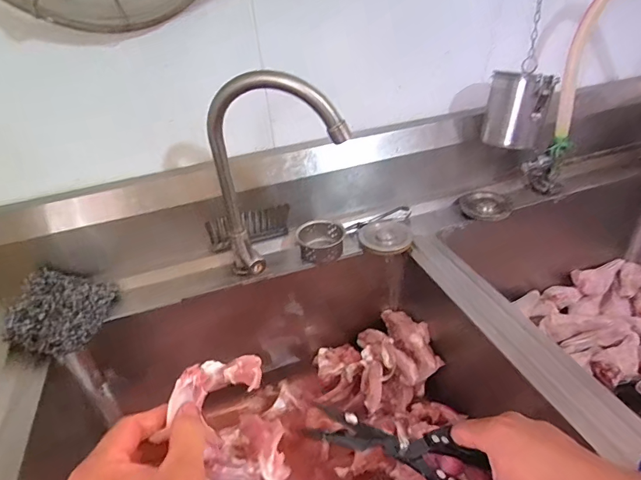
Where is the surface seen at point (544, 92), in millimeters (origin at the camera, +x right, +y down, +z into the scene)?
(322, -212, 595)

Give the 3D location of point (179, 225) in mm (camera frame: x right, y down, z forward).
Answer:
(-220, -23, 646)

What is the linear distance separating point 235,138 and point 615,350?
73.9cm

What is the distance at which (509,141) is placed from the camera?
65.3cm

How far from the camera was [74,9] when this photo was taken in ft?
1.43

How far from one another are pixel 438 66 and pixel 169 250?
586mm

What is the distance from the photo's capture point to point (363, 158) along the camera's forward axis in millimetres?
664

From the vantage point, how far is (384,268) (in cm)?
69.1

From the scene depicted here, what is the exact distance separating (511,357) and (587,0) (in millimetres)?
570

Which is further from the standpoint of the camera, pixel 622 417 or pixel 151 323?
pixel 151 323

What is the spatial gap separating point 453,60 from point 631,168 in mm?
413

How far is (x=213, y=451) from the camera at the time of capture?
309 mm

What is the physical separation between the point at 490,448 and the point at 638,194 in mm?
770

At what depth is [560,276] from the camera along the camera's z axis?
34.53 inches

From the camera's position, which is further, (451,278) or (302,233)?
(302,233)

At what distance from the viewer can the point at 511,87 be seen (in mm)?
628

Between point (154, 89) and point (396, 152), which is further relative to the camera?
point (396, 152)

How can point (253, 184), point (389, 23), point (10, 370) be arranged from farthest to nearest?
1. point (389, 23)
2. point (253, 184)
3. point (10, 370)

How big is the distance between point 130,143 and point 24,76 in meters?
0.14

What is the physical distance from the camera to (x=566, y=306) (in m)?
0.82

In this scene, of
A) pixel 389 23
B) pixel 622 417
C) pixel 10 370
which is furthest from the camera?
pixel 389 23

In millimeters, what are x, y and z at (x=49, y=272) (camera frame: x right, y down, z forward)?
(-374, 45, 569)

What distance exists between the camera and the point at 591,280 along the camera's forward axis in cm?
84.8
